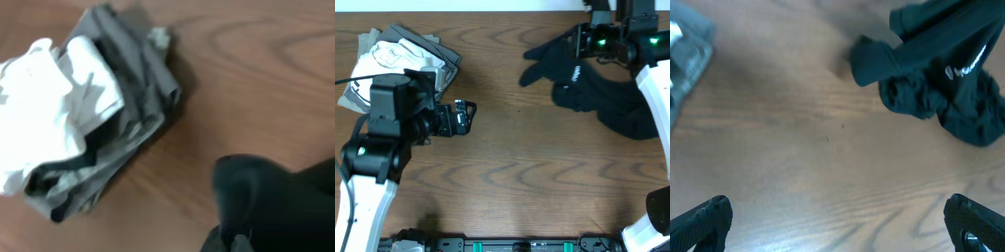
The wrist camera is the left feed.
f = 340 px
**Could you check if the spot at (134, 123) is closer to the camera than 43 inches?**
yep

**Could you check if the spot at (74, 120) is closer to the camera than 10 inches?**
nope

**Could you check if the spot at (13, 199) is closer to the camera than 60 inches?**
yep

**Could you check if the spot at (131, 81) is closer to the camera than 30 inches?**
yep

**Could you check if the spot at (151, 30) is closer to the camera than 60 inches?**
yep

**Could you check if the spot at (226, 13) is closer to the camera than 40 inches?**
yep

